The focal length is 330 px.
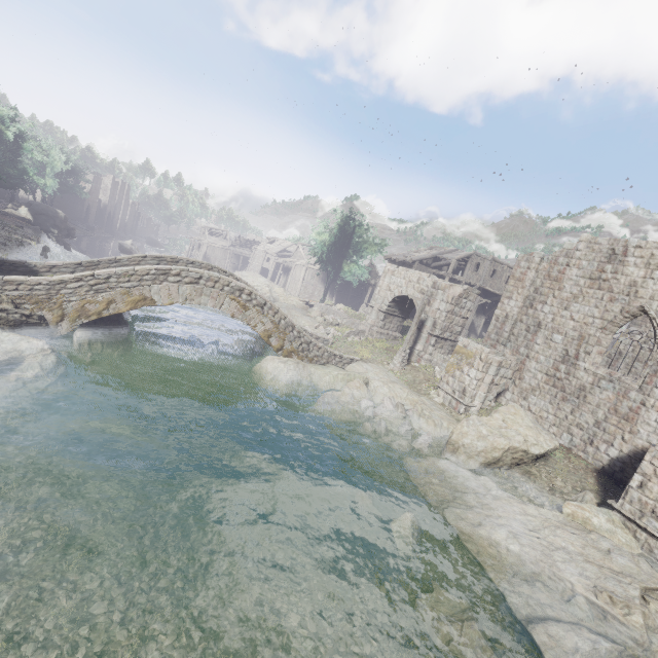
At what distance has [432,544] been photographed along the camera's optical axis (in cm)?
940

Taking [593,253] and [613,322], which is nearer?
[613,322]

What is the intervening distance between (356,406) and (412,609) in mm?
9293

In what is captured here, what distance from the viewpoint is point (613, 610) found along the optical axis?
7.50 meters

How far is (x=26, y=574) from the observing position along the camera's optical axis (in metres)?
6.09

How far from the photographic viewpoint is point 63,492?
312 inches

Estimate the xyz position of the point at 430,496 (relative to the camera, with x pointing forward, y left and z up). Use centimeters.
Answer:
(1119, -344, -568)

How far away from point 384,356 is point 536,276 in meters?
10.5

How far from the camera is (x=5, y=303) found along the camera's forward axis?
12344mm

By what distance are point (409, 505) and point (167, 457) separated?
790 cm

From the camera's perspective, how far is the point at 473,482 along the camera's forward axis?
11.8 meters

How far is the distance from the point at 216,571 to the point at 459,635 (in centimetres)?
533

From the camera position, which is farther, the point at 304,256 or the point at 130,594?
the point at 304,256

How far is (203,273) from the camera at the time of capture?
15.5 m

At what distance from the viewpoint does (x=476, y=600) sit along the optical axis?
802cm

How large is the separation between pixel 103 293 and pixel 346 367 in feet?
43.2

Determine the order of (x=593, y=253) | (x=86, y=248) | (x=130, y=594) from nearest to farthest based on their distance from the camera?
(x=130, y=594) → (x=593, y=253) → (x=86, y=248)

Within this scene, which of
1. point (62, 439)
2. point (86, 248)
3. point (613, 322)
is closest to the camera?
point (62, 439)

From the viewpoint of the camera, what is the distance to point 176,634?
5922 millimetres

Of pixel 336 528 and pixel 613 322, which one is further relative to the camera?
pixel 613 322

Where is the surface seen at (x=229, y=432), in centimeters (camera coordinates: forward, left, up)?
(1249, 377, -392)

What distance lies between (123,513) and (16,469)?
2.86m

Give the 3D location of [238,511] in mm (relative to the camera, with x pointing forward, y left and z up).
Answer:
(9047, 2502, -5018)
